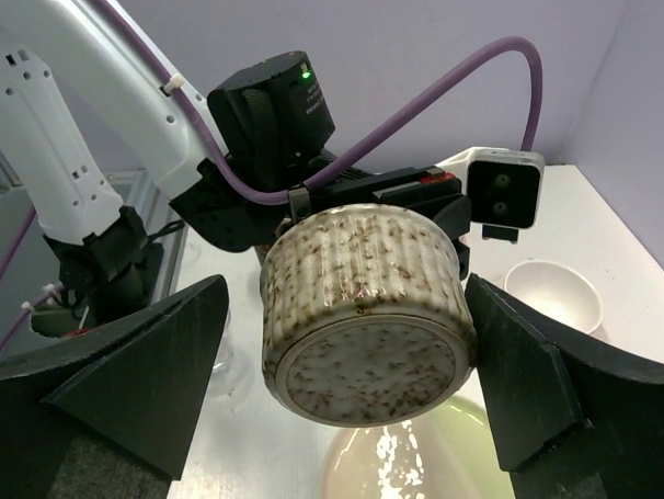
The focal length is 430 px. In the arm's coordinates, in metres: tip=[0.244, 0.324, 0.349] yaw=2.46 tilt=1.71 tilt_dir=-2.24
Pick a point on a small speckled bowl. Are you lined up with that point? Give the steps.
Small speckled bowl: pixel (370, 340)
Spot straight below the gripper: (343, 286)
Error right in the picture: about 0.009 m
Error up in the picture: about -0.029 m
Picture right, in the arm's axes = (cos(yaw), sin(yaw)) = (cos(2.46), sin(2.46)) = (-0.777, 0.630)
Picture up, in the arm's axes = (-sin(yaw), cos(yaw)) = (-0.630, -0.777)
Move = error right * picture right + error up * picture up = 0.009 * (-0.777, 0.630) + (-0.029) * (-0.630, -0.777) = (0.011, 0.028) m
New position = tip + move = (0.244, 0.324) + (0.011, 0.028) = (0.255, 0.352) m
Length of the move = sqrt(0.011^2 + 0.028^2) = 0.030 m
Lined up (within 0.02 m)? 0.030 >= 0.02, so no
